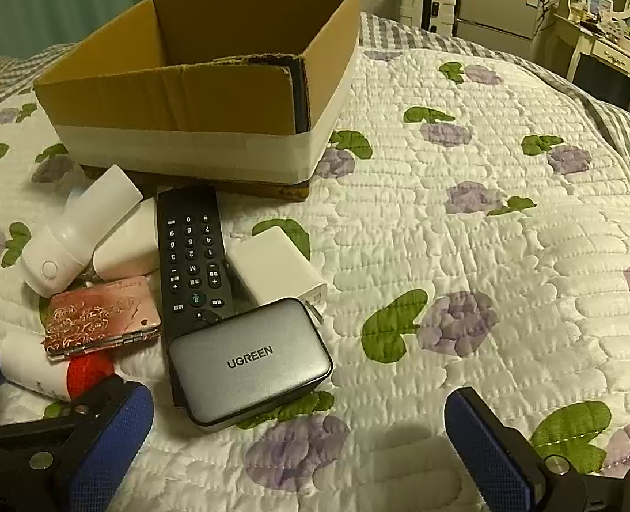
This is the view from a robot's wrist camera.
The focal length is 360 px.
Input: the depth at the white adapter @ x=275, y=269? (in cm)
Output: ~20 cm
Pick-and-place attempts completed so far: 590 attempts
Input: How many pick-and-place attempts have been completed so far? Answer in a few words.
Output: 590 attempts
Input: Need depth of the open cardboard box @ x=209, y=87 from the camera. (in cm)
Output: ~17 cm
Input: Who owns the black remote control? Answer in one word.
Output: Unknown
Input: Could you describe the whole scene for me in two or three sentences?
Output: A group of small items, including a black remote control, a grey UGREEN device and several white objects, lies on a quilted bed cover with purple flowers and green leaves. An open cardboard box sits behind them, and two blue-padded gripper fingers show at the bottom edge. Some furniture is visible in the background at the top right.
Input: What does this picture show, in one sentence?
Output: It shows a robot gripper's view of a remote control, a grey UGREEN device and other small items beside an open cardboard box on a floral quilt.
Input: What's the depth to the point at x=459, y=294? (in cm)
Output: ~18 cm
